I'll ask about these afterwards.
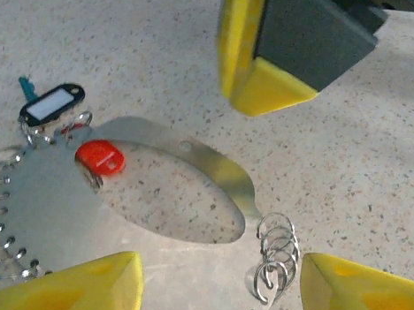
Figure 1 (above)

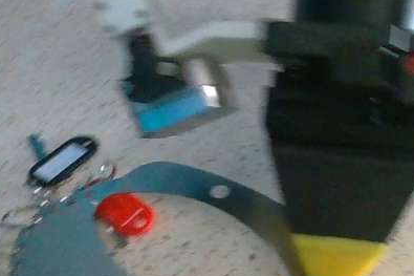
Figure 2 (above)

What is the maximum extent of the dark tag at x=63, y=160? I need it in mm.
47 mm
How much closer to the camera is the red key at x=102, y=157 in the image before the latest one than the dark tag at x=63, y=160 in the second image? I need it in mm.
35 mm
